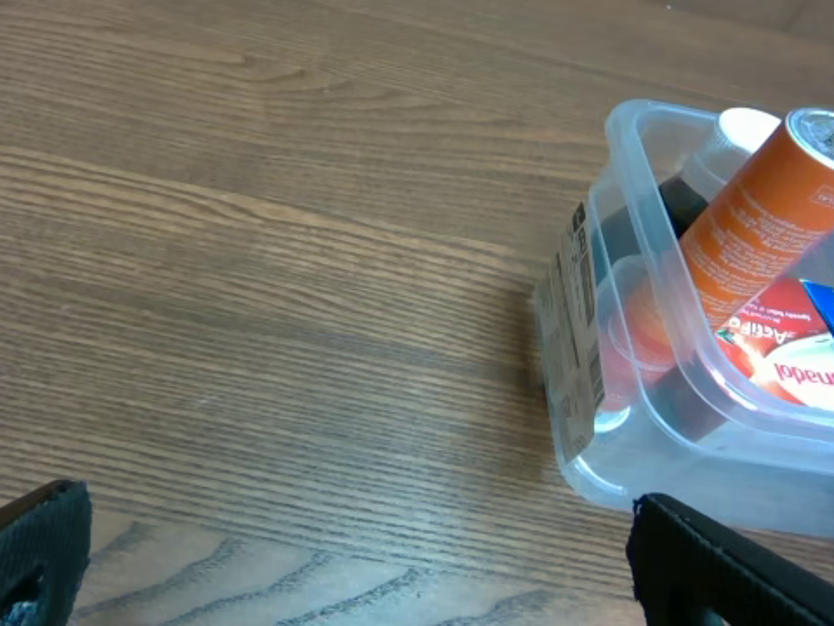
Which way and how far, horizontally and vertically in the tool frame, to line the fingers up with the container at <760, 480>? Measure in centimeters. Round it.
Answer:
Right: 14 centimeters, down: 6 centimeters.
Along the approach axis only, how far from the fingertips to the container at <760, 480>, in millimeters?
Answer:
76 millimeters.
